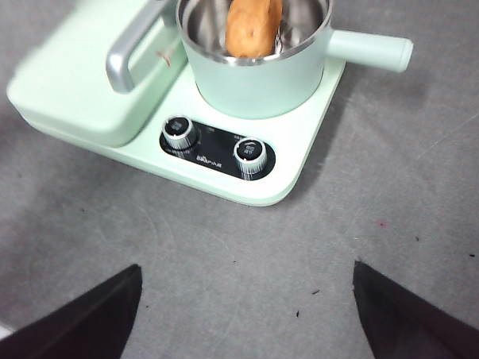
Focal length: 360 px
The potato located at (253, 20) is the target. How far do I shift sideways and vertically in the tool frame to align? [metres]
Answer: right: 0.006 and up: 0.100
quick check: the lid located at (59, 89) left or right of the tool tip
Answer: left
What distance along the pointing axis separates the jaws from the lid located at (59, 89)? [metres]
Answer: 0.317
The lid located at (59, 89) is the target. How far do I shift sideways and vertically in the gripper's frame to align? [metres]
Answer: left: 0.212 and up: 0.030
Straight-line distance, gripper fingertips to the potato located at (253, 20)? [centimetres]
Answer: 31.0
